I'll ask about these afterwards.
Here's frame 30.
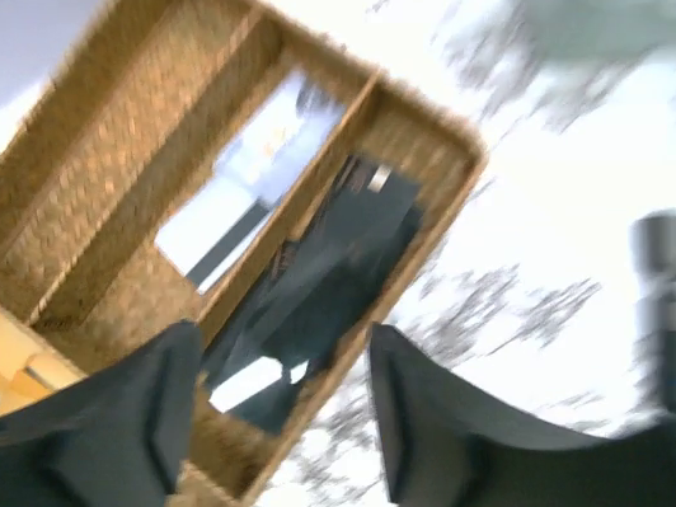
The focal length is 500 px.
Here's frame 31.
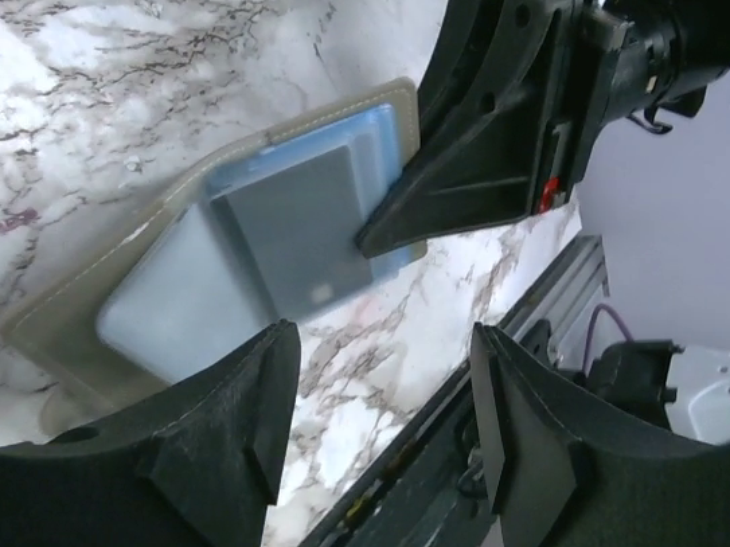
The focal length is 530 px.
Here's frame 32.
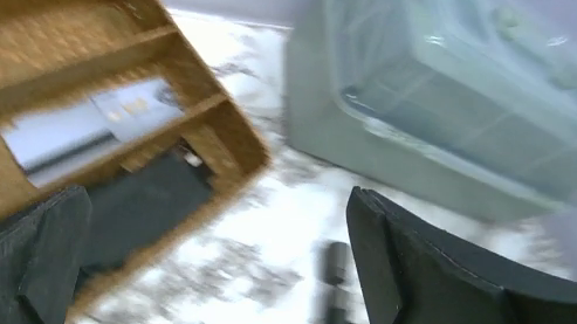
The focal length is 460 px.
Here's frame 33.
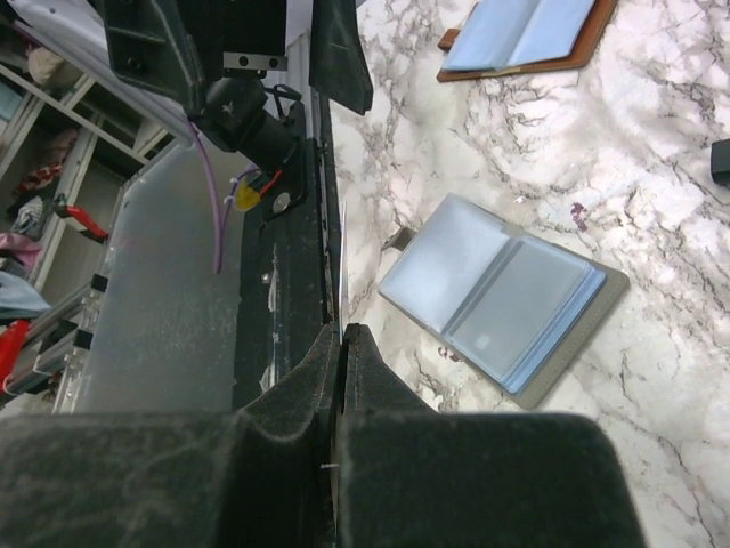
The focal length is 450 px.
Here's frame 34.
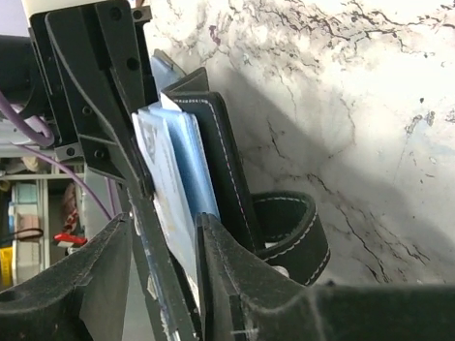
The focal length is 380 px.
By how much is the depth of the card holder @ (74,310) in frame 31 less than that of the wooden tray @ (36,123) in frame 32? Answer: 23.9 centimeters
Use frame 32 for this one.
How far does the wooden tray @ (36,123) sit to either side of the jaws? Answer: Left 16.7 centimeters
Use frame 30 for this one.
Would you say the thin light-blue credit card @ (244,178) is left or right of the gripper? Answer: Left
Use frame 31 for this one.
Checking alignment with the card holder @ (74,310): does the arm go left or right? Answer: Left
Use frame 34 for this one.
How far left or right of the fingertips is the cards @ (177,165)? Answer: Right 0.5 centimeters
